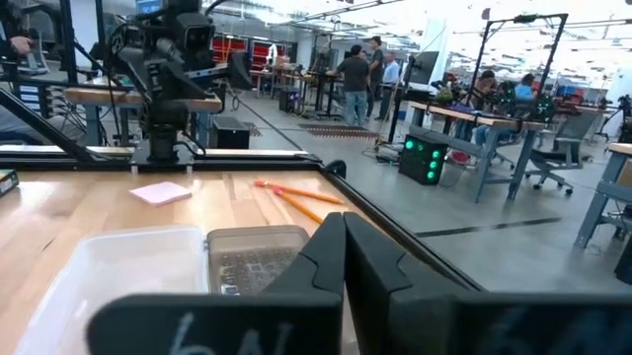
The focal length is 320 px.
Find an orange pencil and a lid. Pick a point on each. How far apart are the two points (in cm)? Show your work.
Orange pencil: pixel (260, 182), depth ~ 69.5 cm
Lid: pixel (143, 260), depth ~ 38.5 cm
Offset across the image ~ 12.5 cm
Depth offset = 69.5 - 38.5 = 31.0 cm
Distance = sqrt(offset across the image**2 + depth offset**2) = sqrt(12.5**2 + 31.0**2) = 33.4 cm
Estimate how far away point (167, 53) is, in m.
0.561
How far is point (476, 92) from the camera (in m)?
3.549
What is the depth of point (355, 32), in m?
5.157
